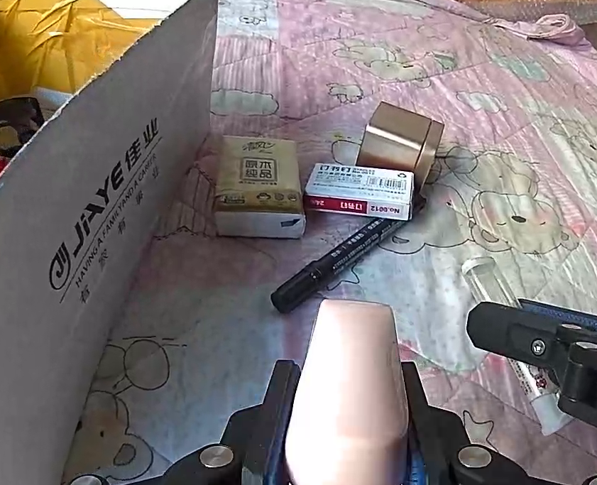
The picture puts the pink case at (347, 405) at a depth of 0.08 meters.
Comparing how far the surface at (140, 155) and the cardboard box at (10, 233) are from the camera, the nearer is the cardboard box at (10, 233).
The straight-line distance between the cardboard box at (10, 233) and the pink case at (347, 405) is 0.11 meters.
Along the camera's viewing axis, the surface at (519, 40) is 0.61 meters out.
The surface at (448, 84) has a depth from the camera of 0.43 meters.
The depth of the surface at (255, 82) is 0.38 meters.
